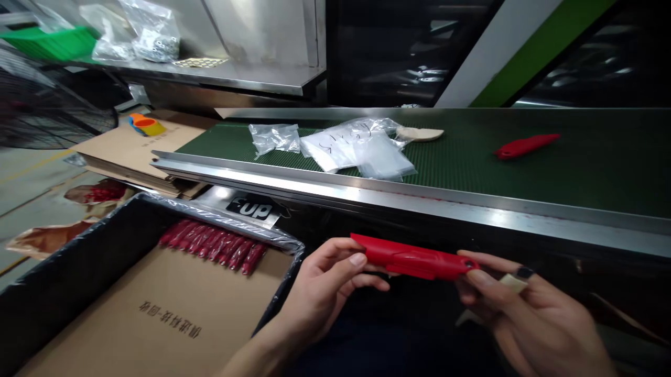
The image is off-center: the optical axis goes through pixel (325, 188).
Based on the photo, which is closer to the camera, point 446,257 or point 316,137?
point 446,257

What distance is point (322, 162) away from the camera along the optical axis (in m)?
0.370

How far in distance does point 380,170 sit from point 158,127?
3.236ft

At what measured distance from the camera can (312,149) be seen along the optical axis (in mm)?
404

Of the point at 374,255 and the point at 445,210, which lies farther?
the point at 445,210

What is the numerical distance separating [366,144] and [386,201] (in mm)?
188

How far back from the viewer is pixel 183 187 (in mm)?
642

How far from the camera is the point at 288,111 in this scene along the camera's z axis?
1.936 ft

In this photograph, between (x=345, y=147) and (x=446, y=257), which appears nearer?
(x=446, y=257)

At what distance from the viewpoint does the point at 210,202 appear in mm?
646

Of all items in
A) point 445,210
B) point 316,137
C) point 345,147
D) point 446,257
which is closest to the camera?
point 446,257

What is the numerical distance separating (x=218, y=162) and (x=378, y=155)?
1.296ft

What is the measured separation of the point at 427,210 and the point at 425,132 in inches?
9.64

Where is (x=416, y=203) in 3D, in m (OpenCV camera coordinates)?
(0.150, 0.032, 0.276)

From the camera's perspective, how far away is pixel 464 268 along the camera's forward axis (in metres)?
0.162

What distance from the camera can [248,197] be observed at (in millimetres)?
626

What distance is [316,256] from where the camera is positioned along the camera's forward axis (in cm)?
18.4

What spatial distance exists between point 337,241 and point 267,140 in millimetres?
321

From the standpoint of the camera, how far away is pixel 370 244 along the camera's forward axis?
176 millimetres

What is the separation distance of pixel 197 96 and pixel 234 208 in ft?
2.272

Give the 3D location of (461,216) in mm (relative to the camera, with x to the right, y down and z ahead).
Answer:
(207, 54, 253)

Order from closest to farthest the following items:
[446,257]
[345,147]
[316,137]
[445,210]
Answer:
[446,257]
[445,210]
[345,147]
[316,137]

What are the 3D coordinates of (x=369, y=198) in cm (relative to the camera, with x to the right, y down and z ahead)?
(7.9, 2.0, 29.9)
